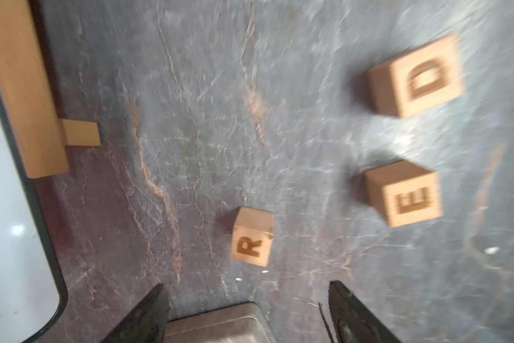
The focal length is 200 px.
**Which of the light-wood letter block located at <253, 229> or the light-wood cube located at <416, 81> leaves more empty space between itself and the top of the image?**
the light-wood letter block

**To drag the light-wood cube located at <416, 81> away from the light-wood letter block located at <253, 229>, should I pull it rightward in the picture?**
yes

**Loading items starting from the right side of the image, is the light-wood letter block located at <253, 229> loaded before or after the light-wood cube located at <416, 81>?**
after

